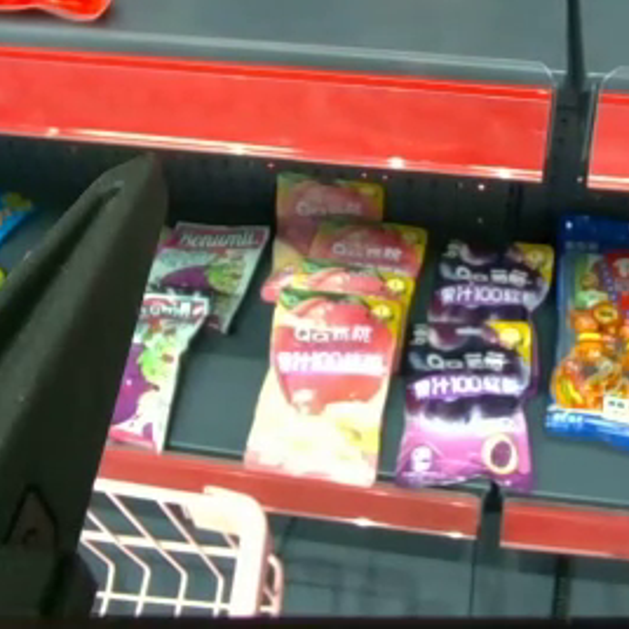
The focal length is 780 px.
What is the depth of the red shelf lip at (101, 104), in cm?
35.9
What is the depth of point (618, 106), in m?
0.33
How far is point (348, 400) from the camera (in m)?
0.66
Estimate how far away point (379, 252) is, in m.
0.74
